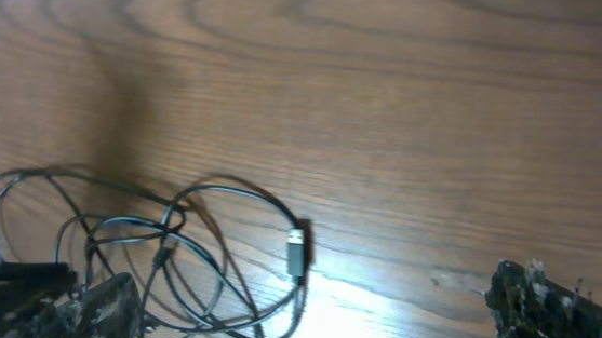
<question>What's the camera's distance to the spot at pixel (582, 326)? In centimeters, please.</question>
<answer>6.3 centimeters</answer>
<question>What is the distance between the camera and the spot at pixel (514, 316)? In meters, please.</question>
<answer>0.082 meters</answer>
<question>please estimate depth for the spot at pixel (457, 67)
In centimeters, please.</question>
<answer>25.9 centimeters</answer>
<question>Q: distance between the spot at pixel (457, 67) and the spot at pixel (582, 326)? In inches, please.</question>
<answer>9.1 inches</answer>
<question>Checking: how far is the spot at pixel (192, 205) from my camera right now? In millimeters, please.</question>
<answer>348 millimeters</answer>
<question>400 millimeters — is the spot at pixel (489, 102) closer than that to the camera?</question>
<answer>Yes</answer>
